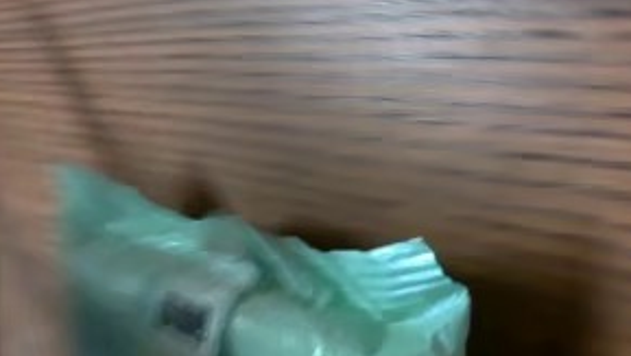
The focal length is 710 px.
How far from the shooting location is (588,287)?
0.086 m

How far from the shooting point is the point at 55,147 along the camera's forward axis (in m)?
0.162

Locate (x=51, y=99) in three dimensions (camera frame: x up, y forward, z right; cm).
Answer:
(1.8, 16.0, -6.0)

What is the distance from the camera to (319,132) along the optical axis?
0.110 meters

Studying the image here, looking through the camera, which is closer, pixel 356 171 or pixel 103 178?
pixel 356 171

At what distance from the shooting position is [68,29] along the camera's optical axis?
150mm

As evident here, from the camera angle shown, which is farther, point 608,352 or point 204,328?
point 204,328

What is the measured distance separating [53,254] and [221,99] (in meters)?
0.075

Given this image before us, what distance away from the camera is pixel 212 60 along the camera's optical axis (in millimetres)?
123

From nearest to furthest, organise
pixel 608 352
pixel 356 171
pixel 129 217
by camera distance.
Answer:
pixel 608 352
pixel 356 171
pixel 129 217

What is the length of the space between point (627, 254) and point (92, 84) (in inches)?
4.29

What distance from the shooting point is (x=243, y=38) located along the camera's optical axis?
11.8cm

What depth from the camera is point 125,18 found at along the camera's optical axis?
0.137 metres

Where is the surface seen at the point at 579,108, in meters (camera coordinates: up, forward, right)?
(0.008, 0.084, 0.031)

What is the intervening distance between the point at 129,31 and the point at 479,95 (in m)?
0.074

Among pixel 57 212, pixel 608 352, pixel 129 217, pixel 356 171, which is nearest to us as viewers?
pixel 608 352

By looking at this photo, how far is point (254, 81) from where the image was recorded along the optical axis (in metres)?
0.117

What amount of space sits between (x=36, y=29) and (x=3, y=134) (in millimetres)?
33

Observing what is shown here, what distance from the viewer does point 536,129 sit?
8.8 centimetres

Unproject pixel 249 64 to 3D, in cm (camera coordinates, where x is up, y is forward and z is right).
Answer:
(1.8, 11.8, -1.1)

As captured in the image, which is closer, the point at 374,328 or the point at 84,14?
the point at 374,328

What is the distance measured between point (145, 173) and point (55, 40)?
0.127 feet
